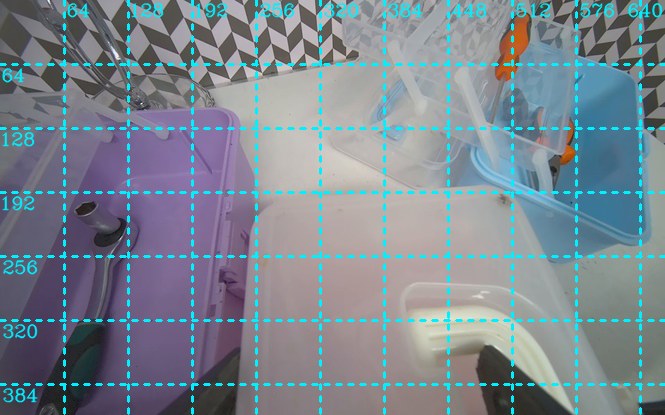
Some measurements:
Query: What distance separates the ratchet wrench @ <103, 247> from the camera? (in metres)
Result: around 0.211 m
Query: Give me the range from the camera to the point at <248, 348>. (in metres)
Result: around 0.087 m
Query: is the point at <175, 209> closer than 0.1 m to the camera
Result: no
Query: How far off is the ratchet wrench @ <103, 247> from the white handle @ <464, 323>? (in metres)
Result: around 0.293 m
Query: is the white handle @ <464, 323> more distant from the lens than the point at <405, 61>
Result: no
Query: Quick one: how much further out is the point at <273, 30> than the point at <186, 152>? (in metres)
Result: around 0.108 m
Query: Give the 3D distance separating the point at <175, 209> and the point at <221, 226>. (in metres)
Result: around 0.131 m
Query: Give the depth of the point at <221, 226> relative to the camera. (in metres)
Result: around 0.158 m
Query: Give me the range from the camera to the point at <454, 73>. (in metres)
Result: around 0.177 m
